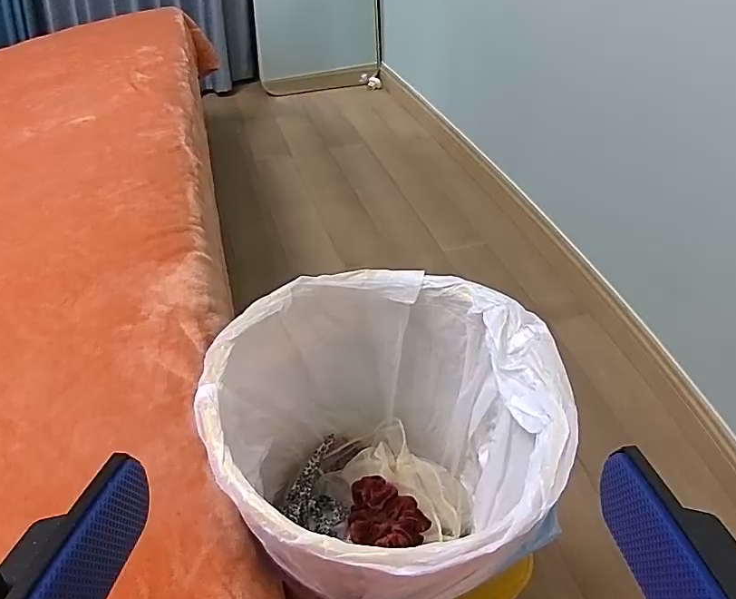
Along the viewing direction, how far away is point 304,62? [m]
2.109 m
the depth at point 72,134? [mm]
749 mm
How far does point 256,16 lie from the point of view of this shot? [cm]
192.7 cm
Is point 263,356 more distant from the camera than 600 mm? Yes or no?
no
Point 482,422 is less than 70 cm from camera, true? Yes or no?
yes
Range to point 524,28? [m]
1.191 m
